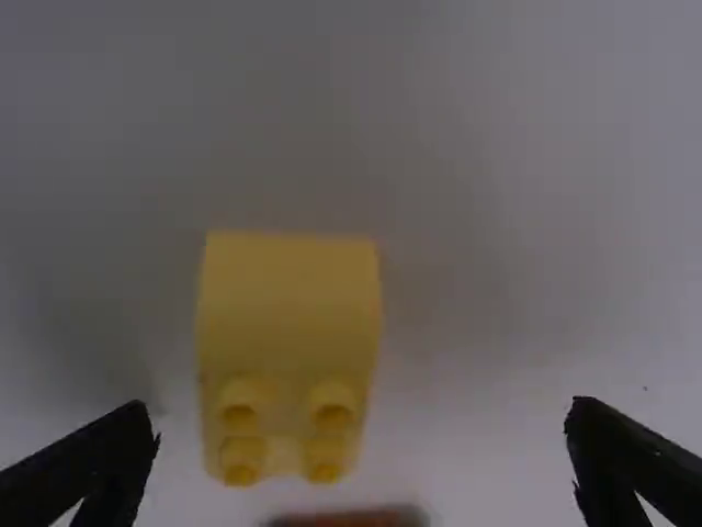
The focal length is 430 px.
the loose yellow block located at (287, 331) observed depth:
2.8 in.
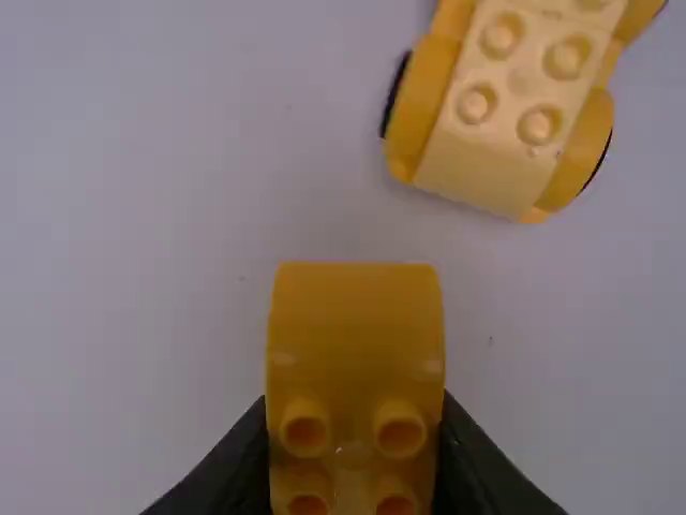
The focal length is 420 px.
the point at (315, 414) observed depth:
2.9 in.
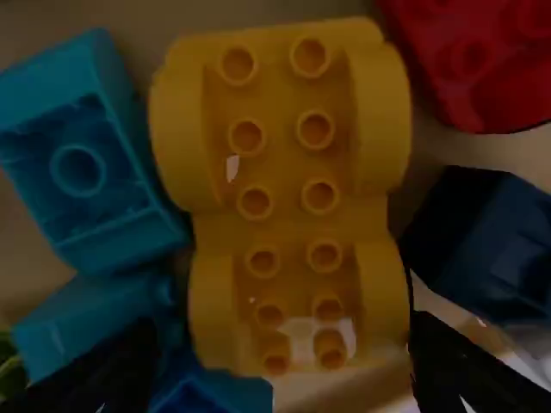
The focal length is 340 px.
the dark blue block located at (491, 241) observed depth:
3.1 in.
